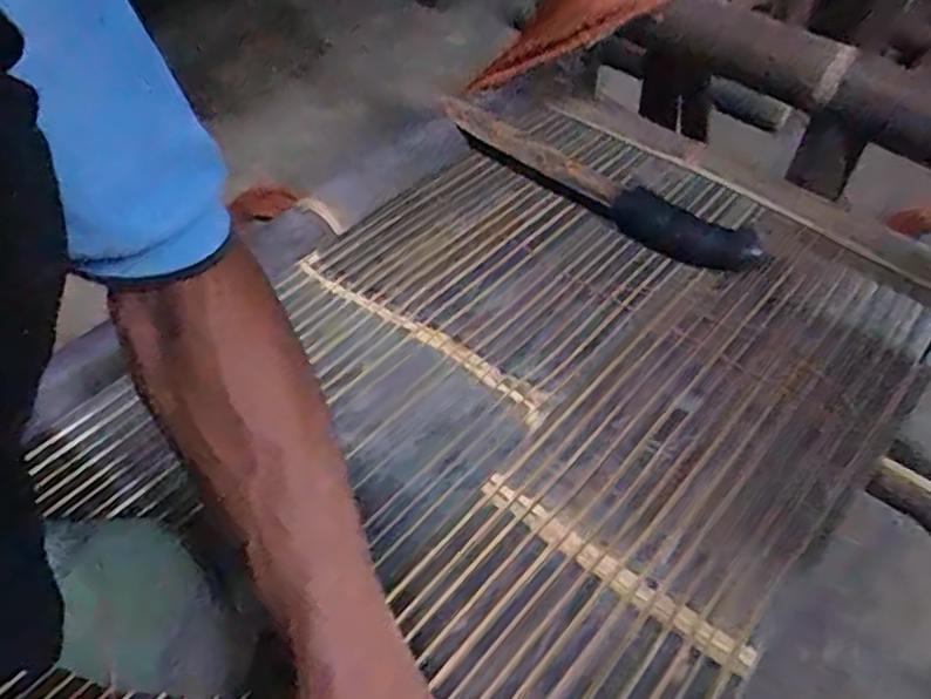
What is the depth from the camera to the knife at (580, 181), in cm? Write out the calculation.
Edges: (447, 116), (763, 257)
Physical size across the line of sight ≈ 34.2 cm
Size in the image = √((763 - 447)² + (257 - 116)²) = 346 px
Focal length ≈ 720 px
Distance = focal length × physical size / size in the image = 720 × 34.2 / 346 = 71.2 cm
